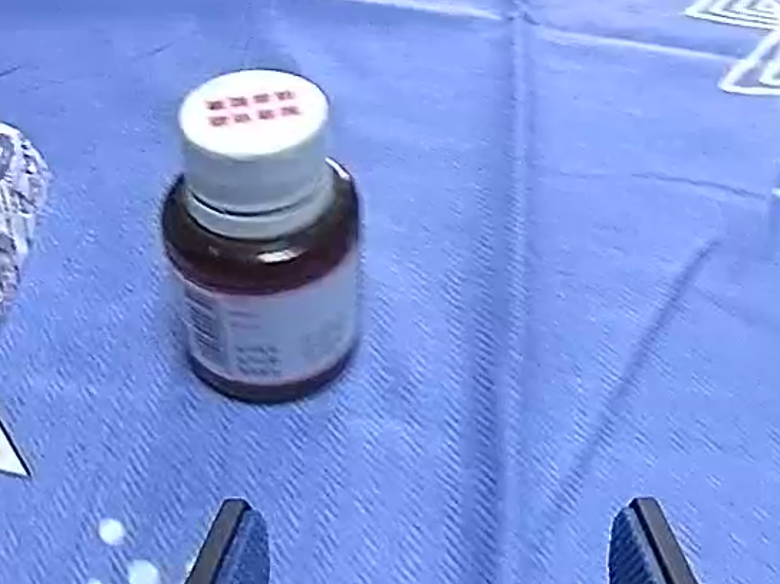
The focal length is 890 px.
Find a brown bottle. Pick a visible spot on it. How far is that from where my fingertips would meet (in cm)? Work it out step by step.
Where the fingertips would meet: pixel (441, 559), depth ~ 12.9 cm
Brown bottle: pixel (257, 220), depth ~ 17.7 cm
Ahead = object depth - fingertip depth = 17.7 - 12.9 = 4.8 cm
Right of the fingertips ~ -3.7 cm
Down from the fingertips ~ -5.6 cm
Total distance = sqrt(ahead**2 + right**2 + down**2) = sqrt(4.8**2 + (-3.7)**2 + (-5.6)**2) = 8.3 cm
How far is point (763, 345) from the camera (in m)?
0.236
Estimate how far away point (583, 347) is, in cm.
23.0
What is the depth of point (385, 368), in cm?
22.2
